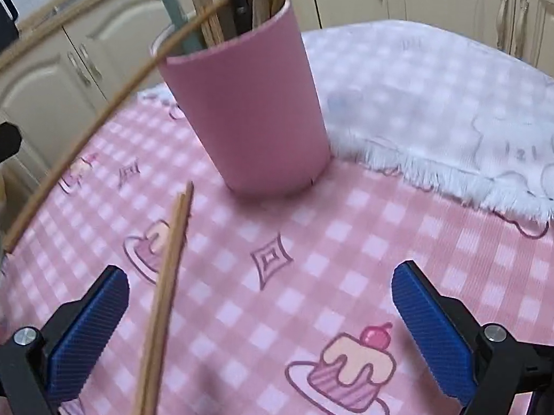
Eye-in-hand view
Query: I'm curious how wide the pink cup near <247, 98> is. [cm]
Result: 7.2 centimetres
